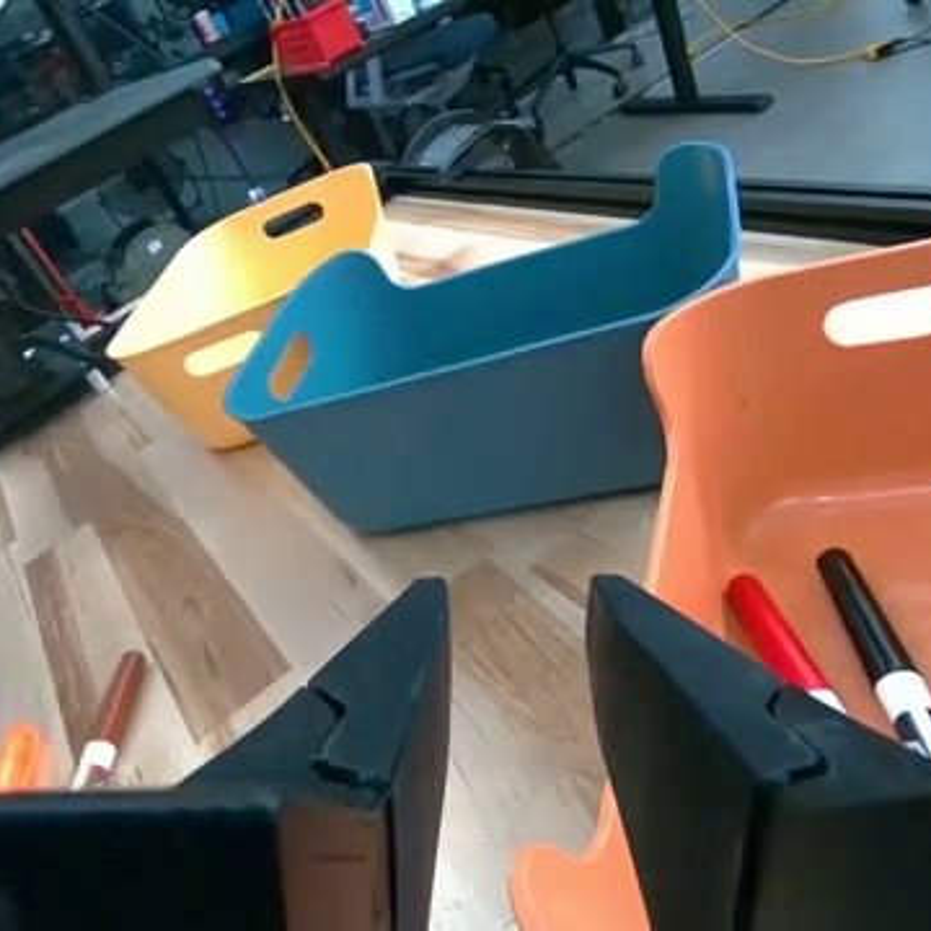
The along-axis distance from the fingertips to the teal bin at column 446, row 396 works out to 18 centimetres.
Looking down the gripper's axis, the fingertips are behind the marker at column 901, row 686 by 8 centimetres.
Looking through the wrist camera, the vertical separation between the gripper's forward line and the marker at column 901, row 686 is 7 centimetres down.
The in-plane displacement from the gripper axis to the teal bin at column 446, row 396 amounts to 1 centimetre left and 2 centimetres down.
